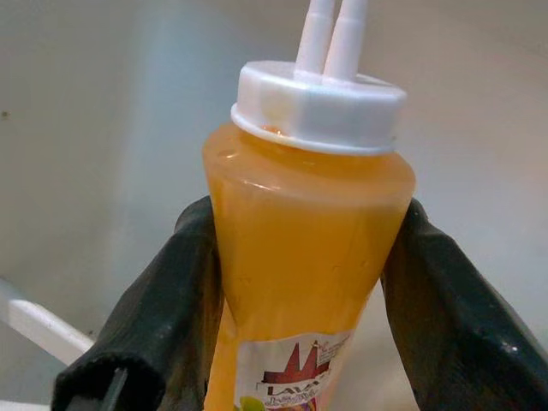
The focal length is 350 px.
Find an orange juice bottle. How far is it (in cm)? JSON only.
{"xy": [311, 186], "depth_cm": 6.1}
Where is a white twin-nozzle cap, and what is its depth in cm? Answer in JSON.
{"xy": [312, 103], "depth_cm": 5.9}
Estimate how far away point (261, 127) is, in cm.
6.4
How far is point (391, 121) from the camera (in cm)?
6.6
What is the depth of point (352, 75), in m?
0.07
